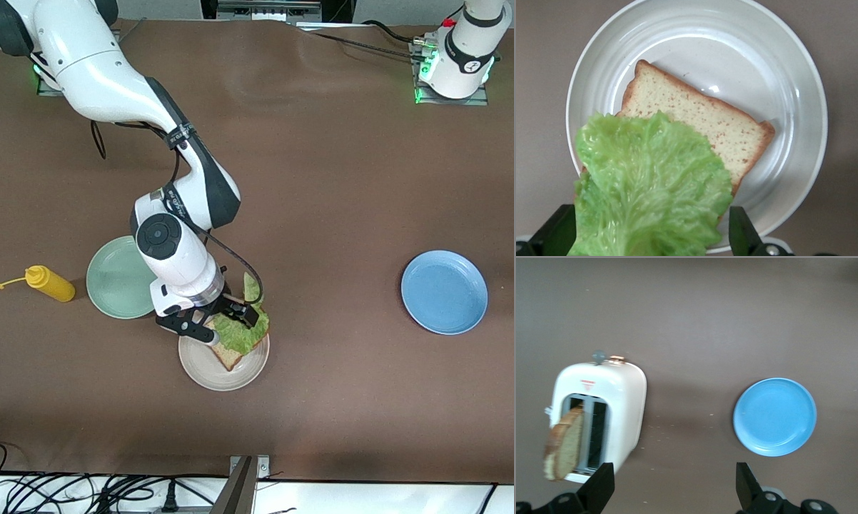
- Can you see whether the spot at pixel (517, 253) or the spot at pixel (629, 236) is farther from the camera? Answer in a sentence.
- Measured from the camera, the farther of the spot at pixel (517, 253) and the spot at pixel (629, 236) is the spot at pixel (629, 236).
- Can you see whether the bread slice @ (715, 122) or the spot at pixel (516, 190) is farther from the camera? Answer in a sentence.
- Measured from the camera, the farther of the bread slice @ (715, 122) and the spot at pixel (516, 190) is the spot at pixel (516, 190).
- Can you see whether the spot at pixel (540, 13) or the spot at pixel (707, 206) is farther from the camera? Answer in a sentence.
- Measured from the camera, the farther of the spot at pixel (540, 13) and the spot at pixel (707, 206) is the spot at pixel (540, 13).
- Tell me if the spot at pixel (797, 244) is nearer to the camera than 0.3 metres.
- Yes.
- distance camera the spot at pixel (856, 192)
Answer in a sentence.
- Relative to the camera, the spot at pixel (856, 192) sits at a depth of 0.197 metres.
